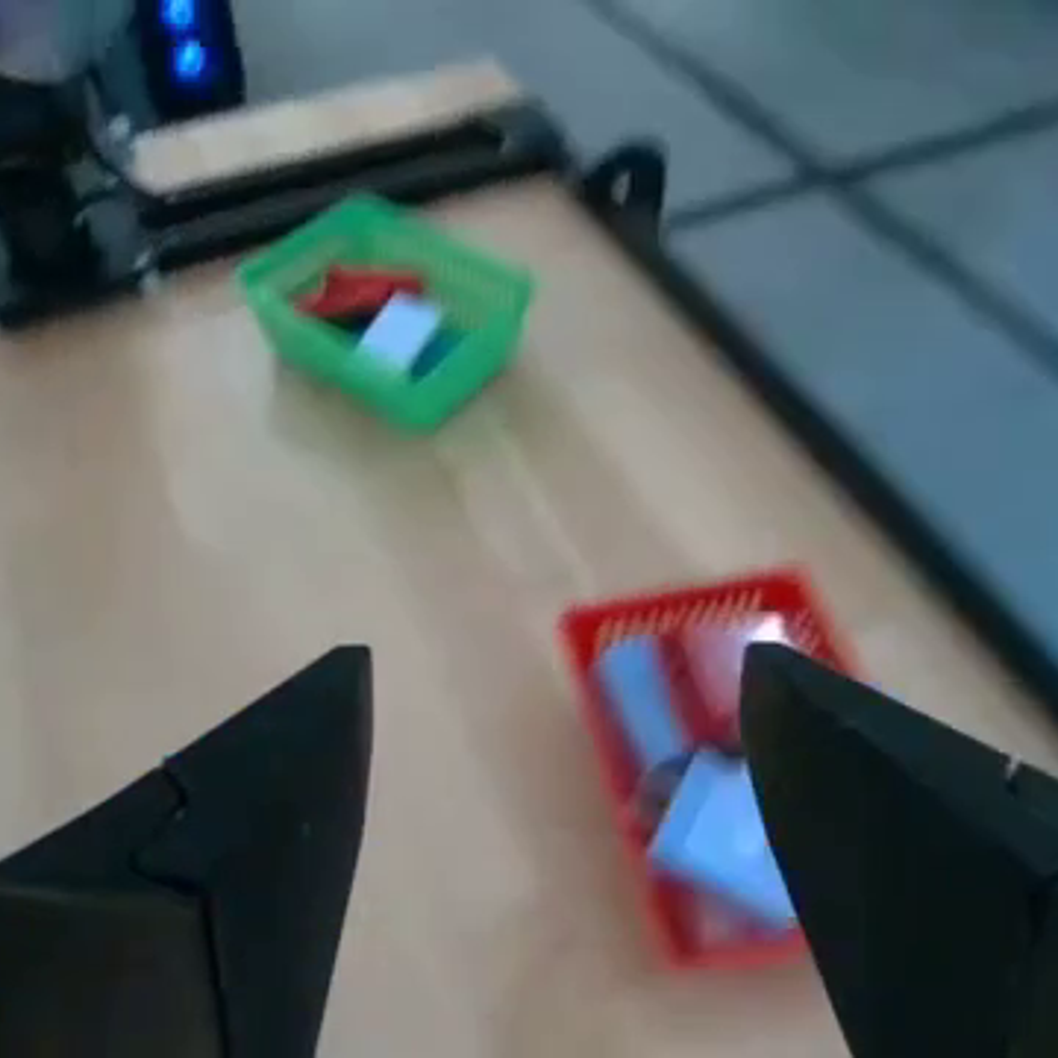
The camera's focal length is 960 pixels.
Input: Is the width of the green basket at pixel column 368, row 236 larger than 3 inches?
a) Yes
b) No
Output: a) Yes
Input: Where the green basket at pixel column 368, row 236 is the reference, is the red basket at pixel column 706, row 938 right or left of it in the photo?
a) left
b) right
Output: b) right
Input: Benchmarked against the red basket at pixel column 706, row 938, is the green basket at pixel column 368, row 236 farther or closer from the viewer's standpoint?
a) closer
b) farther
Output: b) farther
